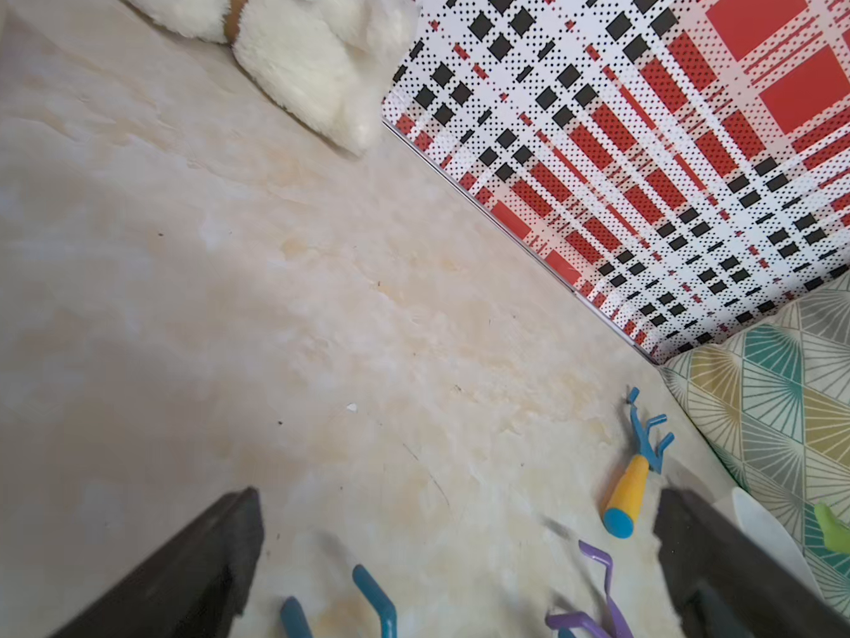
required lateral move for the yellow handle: right
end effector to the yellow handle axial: 7 inches
